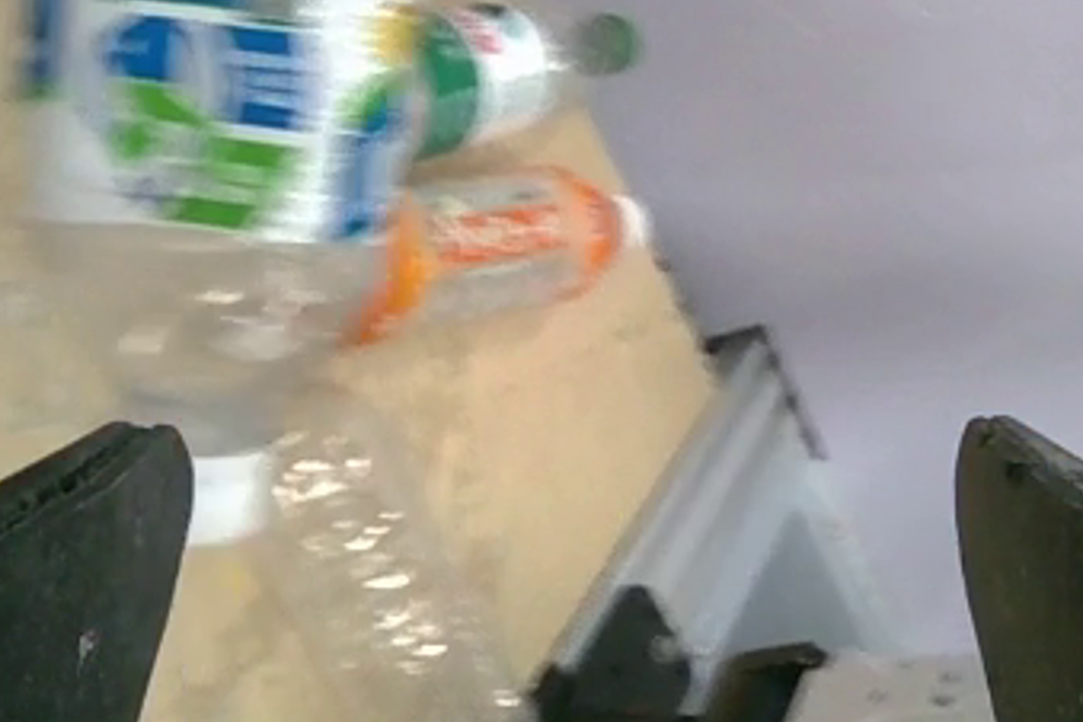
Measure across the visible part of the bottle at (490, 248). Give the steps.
Actual size ≈ 5.8 cm
Edges: (475, 178), (504, 310)
Size in pixels = √((504 - 475)² + (310 - 178)²) = 135 px
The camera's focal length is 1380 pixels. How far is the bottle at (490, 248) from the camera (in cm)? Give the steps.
Distance from the camera = focal length × actual size / size in pixels = 1380 × 5.8 / 135 = 59.3 cm
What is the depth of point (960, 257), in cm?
75.9
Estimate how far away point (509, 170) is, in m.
0.63
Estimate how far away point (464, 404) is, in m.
0.63
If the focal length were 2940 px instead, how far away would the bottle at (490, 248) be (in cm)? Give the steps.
Distance from the camera = focal length × actual size / size in pixels = 2940 × 5.8 / 135 = 126.3 cm
